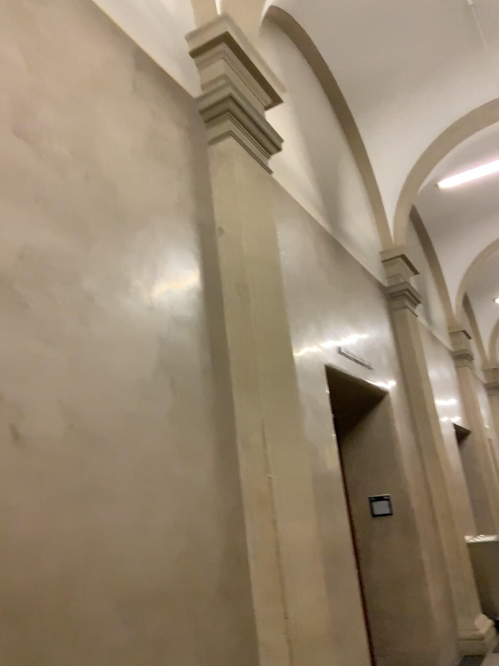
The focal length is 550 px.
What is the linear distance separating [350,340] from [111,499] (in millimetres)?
2997

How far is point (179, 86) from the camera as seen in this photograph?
3531mm

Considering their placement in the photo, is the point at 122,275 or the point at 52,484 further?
the point at 122,275

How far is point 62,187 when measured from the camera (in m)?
2.34

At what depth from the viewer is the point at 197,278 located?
10.4 feet

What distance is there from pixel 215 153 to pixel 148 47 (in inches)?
29.1

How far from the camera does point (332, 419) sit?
14.4ft

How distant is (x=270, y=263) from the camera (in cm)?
354

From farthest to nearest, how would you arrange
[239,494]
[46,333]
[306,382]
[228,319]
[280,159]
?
1. [280,159]
2. [306,382]
3. [228,319]
4. [239,494]
5. [46,333]

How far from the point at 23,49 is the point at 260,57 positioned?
6.46ft

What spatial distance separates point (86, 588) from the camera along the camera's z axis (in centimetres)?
191

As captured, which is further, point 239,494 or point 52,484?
point 239,494

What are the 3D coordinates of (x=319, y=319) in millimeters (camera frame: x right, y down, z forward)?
(620, -52, 4805)

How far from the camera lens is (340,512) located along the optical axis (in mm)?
3836

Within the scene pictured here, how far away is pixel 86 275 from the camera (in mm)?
2316

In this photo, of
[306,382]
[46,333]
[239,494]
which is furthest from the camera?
[306,382]

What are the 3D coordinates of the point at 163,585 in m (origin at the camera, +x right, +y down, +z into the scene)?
(-0.35, 1.06, 2.26)

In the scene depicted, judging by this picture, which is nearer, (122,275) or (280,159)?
(122,275)

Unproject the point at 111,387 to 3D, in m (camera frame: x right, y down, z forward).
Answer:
(-0.57, 0.26, 2.29)

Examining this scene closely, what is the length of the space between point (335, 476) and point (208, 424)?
148 centimetres

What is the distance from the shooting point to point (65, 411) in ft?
6.69

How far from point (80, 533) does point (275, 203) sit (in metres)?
3.23

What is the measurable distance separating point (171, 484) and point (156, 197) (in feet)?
4.86
